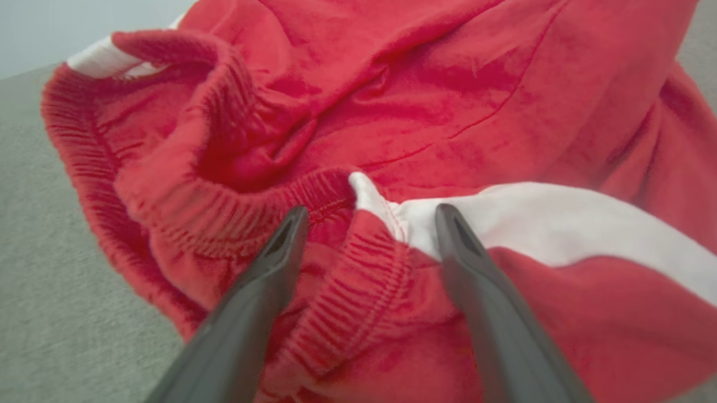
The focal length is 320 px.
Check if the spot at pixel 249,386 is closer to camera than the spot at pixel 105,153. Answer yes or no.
yes
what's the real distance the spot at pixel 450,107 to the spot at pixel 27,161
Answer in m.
0.213 m
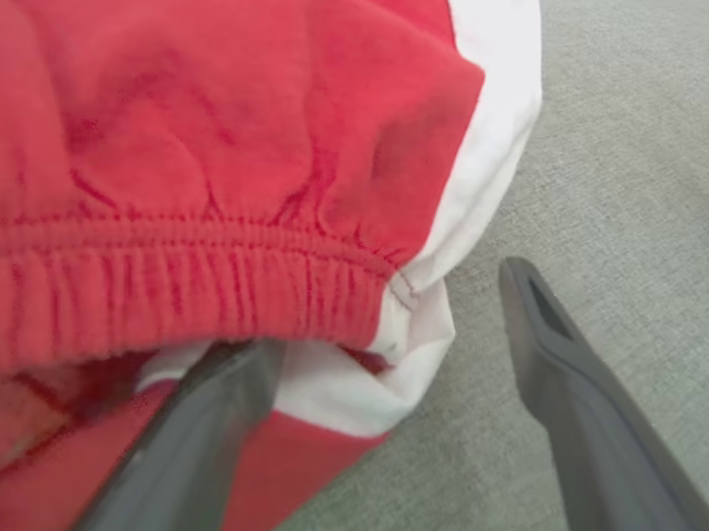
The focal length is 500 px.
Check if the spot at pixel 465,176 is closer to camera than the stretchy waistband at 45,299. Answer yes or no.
no
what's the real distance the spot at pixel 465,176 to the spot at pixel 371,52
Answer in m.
0.035 m
